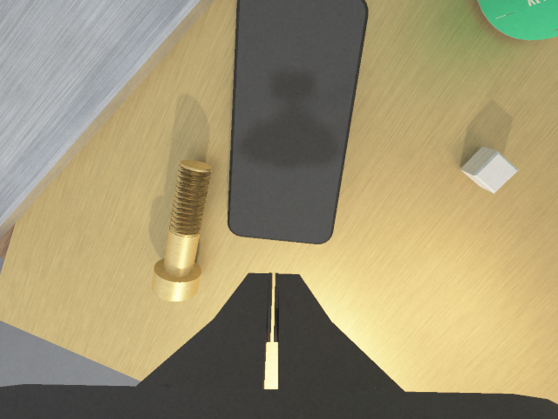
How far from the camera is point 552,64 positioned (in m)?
0.187

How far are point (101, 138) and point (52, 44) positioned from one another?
0.184 feet

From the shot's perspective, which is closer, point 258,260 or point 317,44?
point 317,44

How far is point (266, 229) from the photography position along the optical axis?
21.9 cm

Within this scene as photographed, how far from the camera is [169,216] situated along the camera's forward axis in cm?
22.8

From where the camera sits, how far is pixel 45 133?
0.209 m

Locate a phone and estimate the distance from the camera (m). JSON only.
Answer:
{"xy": [292, 115], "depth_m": 0.194}

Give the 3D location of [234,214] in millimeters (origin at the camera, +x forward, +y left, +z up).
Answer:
(217, 29, -3)

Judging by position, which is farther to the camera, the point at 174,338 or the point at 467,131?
the point at 174,338

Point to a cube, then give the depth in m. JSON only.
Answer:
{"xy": [489, 168], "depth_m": 0.190}

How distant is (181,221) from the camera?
204 mm

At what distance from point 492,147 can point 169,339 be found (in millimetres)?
266

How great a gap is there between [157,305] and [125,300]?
2.4 centimetres

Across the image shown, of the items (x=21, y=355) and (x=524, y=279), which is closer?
(x=524, y=279)

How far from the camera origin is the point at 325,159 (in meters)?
0.202

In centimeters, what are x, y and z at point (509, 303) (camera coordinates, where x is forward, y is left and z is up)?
(24.0, -16.7, -6.8)

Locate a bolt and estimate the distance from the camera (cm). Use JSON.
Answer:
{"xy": [183, 235], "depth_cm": 20.5}

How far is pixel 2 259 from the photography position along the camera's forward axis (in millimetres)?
1123

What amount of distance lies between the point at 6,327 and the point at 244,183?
1479 millimetres

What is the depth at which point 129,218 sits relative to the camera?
0.230m
